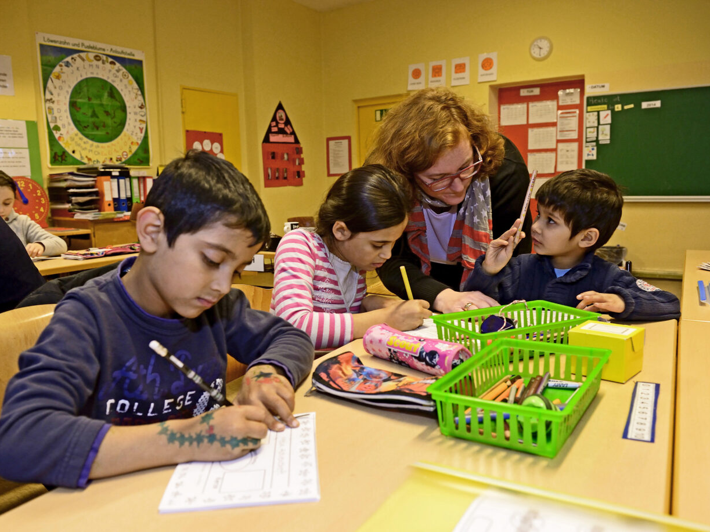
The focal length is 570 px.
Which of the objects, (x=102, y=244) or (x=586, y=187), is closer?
(x=586, y=187)

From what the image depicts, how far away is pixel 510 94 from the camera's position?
5.01 metres

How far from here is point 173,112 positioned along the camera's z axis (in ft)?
15.7

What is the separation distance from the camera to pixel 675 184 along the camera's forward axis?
4327 millimetres

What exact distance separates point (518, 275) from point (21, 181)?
3.57 metres

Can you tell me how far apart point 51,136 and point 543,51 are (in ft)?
12.6

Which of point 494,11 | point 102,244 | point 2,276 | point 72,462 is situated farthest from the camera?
point 494,11

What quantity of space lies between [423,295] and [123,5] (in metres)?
3.96

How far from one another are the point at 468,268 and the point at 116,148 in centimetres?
348

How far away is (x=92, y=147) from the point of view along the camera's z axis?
169 inches

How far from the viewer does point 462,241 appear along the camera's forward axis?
1930mm

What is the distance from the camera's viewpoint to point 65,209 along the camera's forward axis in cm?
405

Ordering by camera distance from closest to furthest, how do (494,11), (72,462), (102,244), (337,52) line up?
(72,462) → (102,244) → (494,11) → (337,52)

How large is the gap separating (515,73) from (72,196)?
11.9 feet

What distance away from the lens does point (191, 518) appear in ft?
2.13

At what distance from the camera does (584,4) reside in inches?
177

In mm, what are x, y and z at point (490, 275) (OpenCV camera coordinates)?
(397, 29, 1675)

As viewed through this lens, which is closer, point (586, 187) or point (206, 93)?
point (586, 187)

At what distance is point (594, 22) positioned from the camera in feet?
14.7

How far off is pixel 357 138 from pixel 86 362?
17.3 ft

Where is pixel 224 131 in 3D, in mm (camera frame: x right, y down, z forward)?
(-1183, -1226, 5204)

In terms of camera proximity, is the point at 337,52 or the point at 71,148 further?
the point at 337,52

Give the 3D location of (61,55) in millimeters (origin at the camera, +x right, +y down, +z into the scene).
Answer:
(-2077, -1486, 4047)
